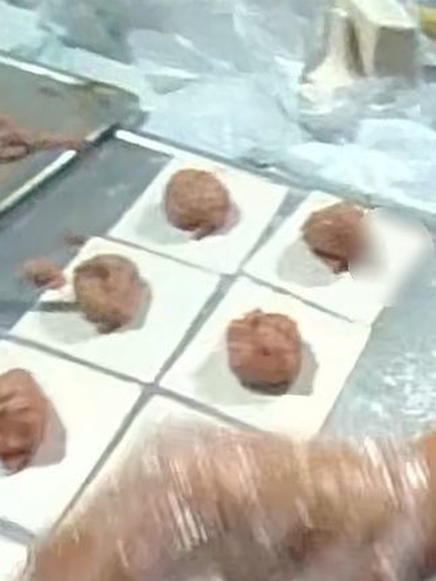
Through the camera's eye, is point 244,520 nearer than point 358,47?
Yes

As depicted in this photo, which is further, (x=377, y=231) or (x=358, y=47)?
(x=358, y=47)

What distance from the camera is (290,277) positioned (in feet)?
1.58

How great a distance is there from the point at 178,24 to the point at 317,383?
1.019 ft

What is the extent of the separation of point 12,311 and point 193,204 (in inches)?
4.47

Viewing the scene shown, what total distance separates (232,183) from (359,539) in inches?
12.65

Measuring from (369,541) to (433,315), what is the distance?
24.5 cm

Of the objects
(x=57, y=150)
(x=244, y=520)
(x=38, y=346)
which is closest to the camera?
(x=244, y=520)

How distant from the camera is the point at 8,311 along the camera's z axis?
1.491 ft

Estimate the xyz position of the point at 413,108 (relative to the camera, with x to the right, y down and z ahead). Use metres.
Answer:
(0.125, -0.115, 0.599)

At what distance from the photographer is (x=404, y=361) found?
43.8cm

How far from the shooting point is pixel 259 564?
0.23 m

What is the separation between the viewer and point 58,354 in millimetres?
429

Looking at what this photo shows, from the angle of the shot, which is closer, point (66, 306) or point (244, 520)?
point (244, 520)

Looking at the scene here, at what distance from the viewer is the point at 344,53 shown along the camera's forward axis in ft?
2.02

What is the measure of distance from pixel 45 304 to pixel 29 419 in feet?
0.30

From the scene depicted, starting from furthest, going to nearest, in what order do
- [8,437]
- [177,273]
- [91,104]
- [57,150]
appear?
[91,104] > [57,150] > [177,273] > [8,437]

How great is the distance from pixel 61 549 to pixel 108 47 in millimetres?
486

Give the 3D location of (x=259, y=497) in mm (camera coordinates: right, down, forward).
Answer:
(11, 53, 238)

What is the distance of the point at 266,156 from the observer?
0.57 m

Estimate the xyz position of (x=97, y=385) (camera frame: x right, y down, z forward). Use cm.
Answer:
(-5.3, 4.3, 41.7)

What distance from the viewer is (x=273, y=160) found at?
0.56m

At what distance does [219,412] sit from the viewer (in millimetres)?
408
